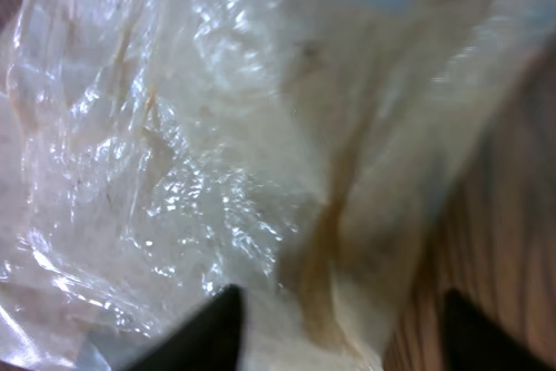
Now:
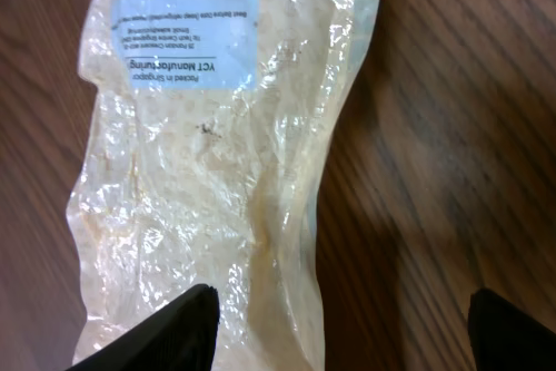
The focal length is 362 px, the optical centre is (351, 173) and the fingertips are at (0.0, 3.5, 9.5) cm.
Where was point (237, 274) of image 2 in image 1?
[289, 233]
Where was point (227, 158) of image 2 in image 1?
[322, 97]
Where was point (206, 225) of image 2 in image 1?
[256, 168]
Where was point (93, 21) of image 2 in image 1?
out of view
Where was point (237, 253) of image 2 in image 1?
[296, 210]
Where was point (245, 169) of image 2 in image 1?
[339, 115]
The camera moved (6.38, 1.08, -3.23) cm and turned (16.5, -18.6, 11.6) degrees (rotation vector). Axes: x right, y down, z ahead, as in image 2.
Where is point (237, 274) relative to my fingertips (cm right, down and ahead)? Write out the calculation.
In image 1: (289, 233)
Lens distortion: small
Without the rotation = (289, 233) rotated by (-16.5, 18.6, -11.6) degrees = (434, 350)
Parallax in x = 434 - 237 = 197 px
Pixels from centre = 434 - 351 = 83 px
Depth = (focal length × move right - pixels from centre × move ahead) / parallax = (362 × 6.38 - 83 × (-3.23)) / 197 = (2309.56 - (-268.09)) / 197 = 2577.65 / 197 = 13.1 cm
Right of the camera = (x - centre x) × depth / focal length = (237 - 351) × 13.1 / 362 = -4.1 cm
Down from the camera = (y - centre y) × depth / focal length = (274 - 173) × 13.1 / 362 = 3.7 cm
From the fingertips = (right, down, depth) - fingertips = (-4.1, 3.7, 13.1) - (0.0, 3.5, 9.5) = (-4.1, 0.2, 3.6) cm
Would closing now pinch that exact spot? no
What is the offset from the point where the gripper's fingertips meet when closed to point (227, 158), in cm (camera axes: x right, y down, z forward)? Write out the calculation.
In image 1: (322, 97)
Lens distortion: small
Without the rotation = (322, 97) rotated by (-16.5, 18.6, -11.6) degrees = (437, 197)
Parallax in x = 437 - 227 = 210 px
Pixels from centre = 437 - 351 = 86 px
Depth = (focal length × move right - pixels from centre × move ahead) / parallax = (362 × 6.38 - 86 × (-3.23)) / 210 = (2309.56 - (-277.78)) / 210 = 2587.34 / 210 = 12.3 cm
Right of the camera = (x - centre x) × depth / focal length = (227 - 351) × 12.3 / 362 = -4.2 cm
Down from the camera = (y - centre y) × depth / focal length = (158 - 173) × 12.3 / 362 = -0.5 cm
From the fingertips = (right, down, depth) - fingertips = (-4.2, -0.5, 12.3) - (0.0, 3.5, 9.5) = (-4.2, -4.0, 2.8) cm
Would closing now pinch that exact spot? no
